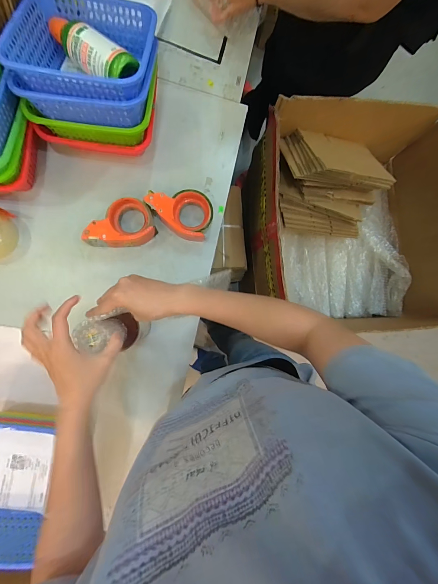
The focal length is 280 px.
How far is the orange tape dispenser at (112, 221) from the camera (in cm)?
59.8
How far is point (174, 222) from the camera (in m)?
0.589
